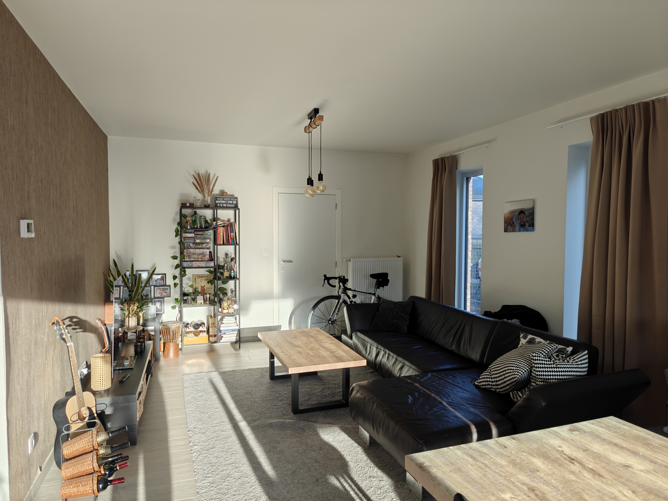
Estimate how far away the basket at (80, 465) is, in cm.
240.0
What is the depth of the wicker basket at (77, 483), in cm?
240.0
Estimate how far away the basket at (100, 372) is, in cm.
316.8
